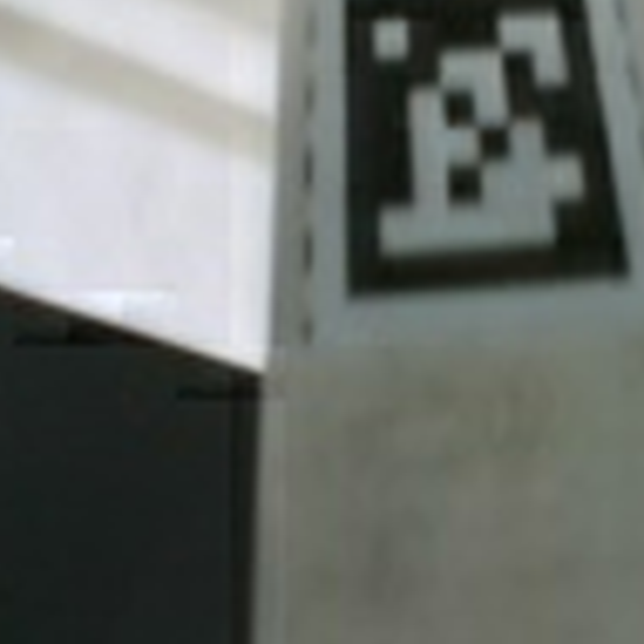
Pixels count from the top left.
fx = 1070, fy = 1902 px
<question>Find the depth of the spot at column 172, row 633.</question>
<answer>The spot at column 172, row 633 sits 8.2 inches from the camera.</answer>
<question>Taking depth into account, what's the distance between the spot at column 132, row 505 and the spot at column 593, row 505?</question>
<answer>Measured point to point, the spot at column 132, row 505 and the spot at column 593, row 505 are 5.6 inches apart.</answer>
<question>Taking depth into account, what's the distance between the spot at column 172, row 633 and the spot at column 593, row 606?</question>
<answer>The direct distance between the spot at column 172, row 633 and the spot at column 593, row 606 works out to 6.2 inches.</answer>
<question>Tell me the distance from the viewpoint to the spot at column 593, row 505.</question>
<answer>The distance from the camera to the spot at column 593, row 505 is 2.5 inches.</answer>
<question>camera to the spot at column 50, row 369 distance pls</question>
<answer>From where the picture was taken, the spot at column 50, row 369 is about 7.3 inches away.</answer>
